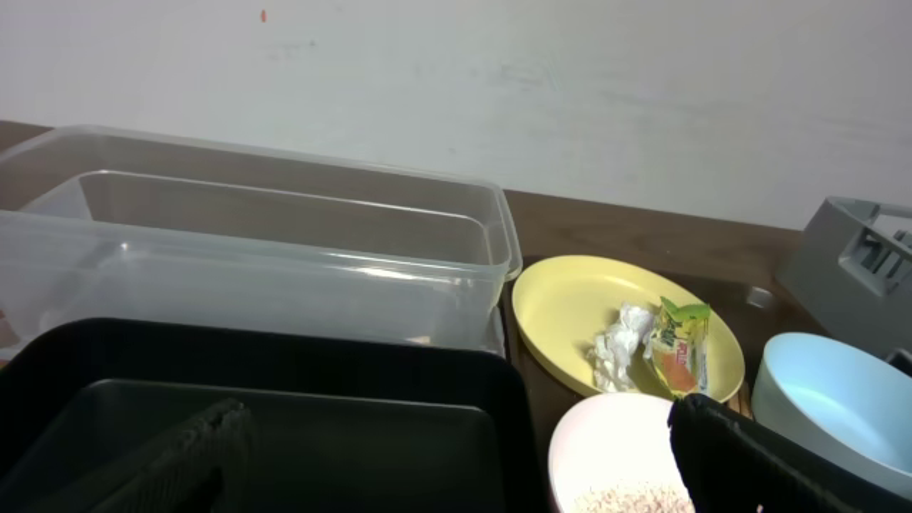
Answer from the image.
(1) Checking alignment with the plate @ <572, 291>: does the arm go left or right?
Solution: Right
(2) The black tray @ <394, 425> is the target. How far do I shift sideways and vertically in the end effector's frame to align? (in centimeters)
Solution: Left by 4.0 centimeters and down by 14.4 centimeters
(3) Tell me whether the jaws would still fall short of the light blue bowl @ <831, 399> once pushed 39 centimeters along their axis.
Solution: No
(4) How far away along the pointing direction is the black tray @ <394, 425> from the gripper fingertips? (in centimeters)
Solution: 13.7 centimeters
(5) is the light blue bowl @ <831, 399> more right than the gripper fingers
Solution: Yes
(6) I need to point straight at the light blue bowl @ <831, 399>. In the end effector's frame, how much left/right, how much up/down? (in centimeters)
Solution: Right by 28.3 centimeters and down by 17.8 centimeters
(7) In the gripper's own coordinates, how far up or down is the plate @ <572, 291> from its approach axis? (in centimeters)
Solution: Down by 14.1 centimeters
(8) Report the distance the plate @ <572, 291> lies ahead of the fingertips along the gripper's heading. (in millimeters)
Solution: 294 millimeters
